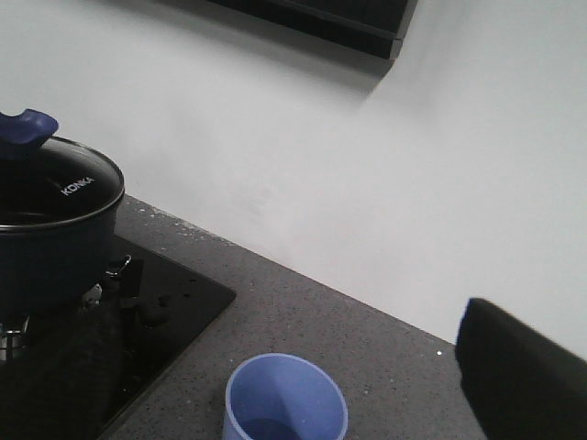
distance from camera to pixel <480, 153> (centimeters)	48.2
distance from camera to pixel <139, 347> (centimeters)	43.6
distance from camera to pixel <288, 111> (centimeters)	54.8
distance from camera to pixel <176, 236> (centimeters)	62.6
distance from camera to pixel <59, 406> (centimeters)	7.6
distance from camera to pixel <132, 419> (centimeters)	37.7
